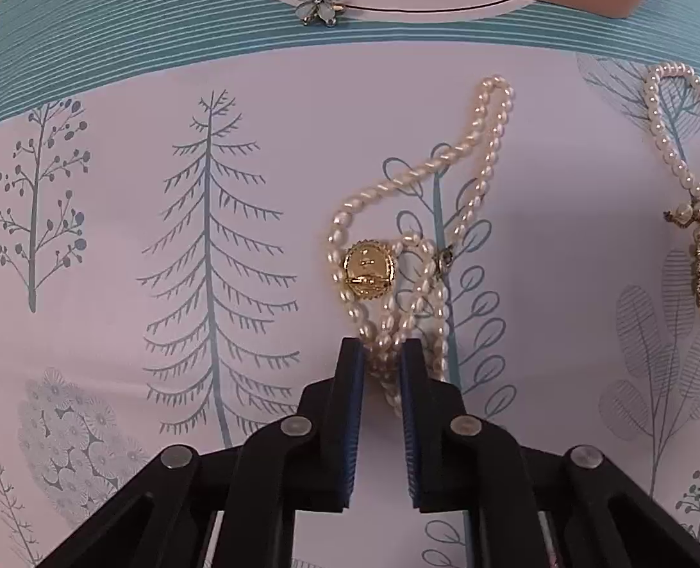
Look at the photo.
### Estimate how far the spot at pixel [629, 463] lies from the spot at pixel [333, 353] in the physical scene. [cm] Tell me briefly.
approx 13.9 cm

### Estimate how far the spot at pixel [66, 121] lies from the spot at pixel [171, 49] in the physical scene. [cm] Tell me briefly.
approx 6.6 cm

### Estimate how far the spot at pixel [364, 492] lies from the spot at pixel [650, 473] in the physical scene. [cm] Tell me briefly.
approx 13.1 cm

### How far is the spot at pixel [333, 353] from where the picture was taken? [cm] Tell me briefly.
13.6 cm or so.

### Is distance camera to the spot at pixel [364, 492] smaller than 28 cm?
Yep.

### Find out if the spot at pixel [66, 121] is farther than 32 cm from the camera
Nope.

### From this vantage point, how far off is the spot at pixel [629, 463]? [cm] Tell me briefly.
12.8 cm.

